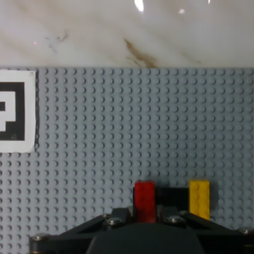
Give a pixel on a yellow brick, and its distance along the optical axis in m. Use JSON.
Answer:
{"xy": [199, 199], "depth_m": 0.260}

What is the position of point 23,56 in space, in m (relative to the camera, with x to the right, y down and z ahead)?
(-0.089, -0.061, 0.283)

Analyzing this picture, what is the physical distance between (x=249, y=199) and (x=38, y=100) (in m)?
0.201

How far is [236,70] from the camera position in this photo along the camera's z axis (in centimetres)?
26.8

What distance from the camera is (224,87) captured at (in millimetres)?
269

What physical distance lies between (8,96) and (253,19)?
0.221 m

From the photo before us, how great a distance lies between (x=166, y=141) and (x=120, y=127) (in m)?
0.041

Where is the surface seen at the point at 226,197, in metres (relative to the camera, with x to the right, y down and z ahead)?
(0.085, 0.061, 0.271)

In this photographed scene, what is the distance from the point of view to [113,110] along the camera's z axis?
278 mm

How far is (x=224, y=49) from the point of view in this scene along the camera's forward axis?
0.270m

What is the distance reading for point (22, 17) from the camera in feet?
0.929

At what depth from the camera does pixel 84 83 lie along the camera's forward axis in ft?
0.914

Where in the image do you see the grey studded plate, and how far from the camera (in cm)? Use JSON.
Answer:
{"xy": [133, 120], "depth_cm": 27.6}

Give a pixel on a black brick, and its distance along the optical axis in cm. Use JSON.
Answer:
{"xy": [170, 194], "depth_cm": 27.0}

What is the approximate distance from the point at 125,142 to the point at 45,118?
0.237ft

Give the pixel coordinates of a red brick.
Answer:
(145, 199)

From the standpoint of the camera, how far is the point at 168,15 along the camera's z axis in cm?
27.3

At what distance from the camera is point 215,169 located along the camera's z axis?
0.271 meters
